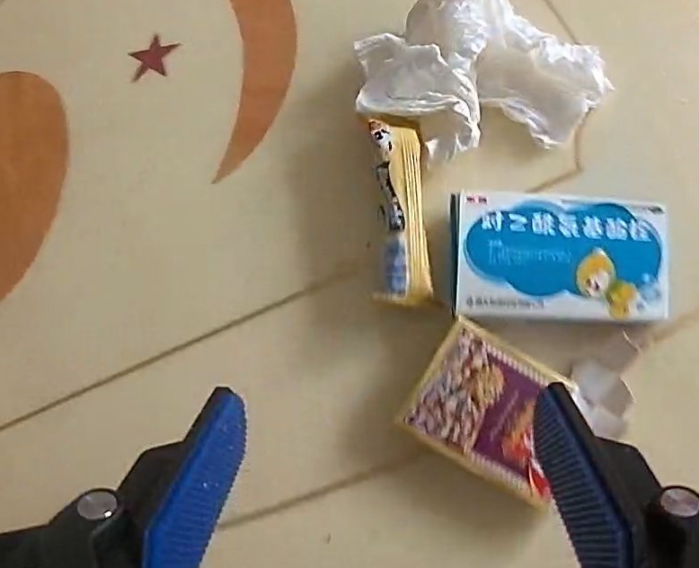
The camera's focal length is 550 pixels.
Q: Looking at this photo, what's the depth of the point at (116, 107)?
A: Approximately 32.9 centimeters.
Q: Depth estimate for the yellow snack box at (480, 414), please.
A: Approximately 24.7 centimeters.
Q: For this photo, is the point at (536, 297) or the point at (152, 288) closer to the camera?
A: The point at (536, 297).
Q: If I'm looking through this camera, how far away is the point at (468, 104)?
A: Approximately 27.5 centimeters.
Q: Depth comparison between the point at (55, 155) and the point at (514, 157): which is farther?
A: The point at (55, 155).
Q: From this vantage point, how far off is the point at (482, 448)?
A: Approximately 24.4 centimeters.
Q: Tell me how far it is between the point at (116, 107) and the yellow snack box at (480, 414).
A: Approximately 28.9 centimeters.
